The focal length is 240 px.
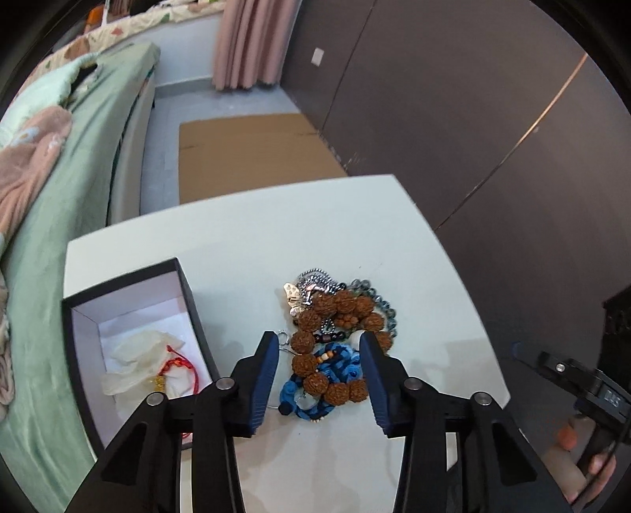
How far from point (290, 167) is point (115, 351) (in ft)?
2.966

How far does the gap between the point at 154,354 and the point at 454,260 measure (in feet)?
2.323

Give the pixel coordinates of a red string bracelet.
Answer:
(181, 362)

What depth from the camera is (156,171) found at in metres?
0.730

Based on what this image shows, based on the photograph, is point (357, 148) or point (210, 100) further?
point (210, 100)

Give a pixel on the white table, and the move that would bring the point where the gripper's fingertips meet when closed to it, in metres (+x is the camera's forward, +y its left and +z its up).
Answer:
(276, 237), offset (0.098, 0.039, 0.070)

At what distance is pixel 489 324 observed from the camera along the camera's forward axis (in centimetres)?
54.4

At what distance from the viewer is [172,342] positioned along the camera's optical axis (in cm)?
15.6

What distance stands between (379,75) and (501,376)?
0.907 meters

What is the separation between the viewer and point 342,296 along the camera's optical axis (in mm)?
192

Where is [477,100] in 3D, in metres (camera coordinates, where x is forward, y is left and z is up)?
(0.383, -0.394, 0.430)

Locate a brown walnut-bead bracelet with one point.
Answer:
(342, 308)

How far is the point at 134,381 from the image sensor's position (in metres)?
0.127

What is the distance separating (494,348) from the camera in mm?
535

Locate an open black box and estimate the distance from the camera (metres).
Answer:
(130, 347), 0.140 metres

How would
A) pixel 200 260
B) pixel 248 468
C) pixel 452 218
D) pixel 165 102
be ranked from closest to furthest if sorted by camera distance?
pixel 248 468, pixel 200 260, pixel 452 218, pixel 165 102

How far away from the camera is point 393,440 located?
0.552 ft

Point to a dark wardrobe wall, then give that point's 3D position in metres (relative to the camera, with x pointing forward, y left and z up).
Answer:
(473, 118), at (0.418, -0.389, 0.387)

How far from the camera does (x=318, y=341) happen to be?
0.607ft

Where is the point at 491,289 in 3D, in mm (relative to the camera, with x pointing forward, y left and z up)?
(525, -460, -41)

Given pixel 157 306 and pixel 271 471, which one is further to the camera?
pixel 157 306

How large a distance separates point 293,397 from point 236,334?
6.6 cm
